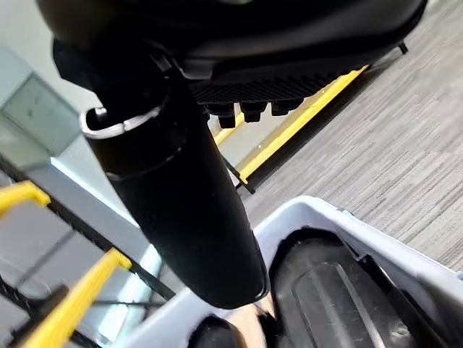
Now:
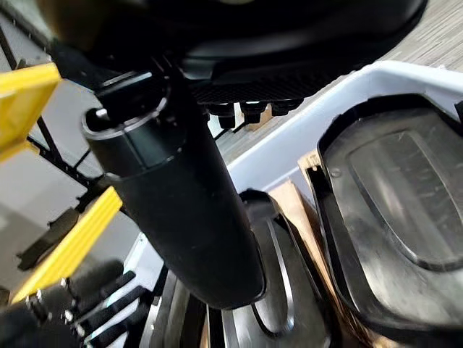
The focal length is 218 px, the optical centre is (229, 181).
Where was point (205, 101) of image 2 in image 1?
on the gripper
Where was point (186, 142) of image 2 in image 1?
on the gripper
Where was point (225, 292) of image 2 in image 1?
on the gripper
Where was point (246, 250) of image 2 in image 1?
on the gripper
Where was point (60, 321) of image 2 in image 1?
out of view
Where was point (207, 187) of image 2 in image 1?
on the gripper
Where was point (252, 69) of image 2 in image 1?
on the gripper
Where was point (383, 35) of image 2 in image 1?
on the gripper
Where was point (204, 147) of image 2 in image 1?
on the gripper
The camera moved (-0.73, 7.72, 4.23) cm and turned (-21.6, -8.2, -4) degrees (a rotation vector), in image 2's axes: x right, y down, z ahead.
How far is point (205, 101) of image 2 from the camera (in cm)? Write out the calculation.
Same point in image 1: it moves with the camera, so can't triangulate
Estimated depth ≈ 7.3 cm
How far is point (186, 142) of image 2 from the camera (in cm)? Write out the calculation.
Same point in image 1: it moves with the camera, so can't triangulate
Estimated depth ≈ 5.6 cm
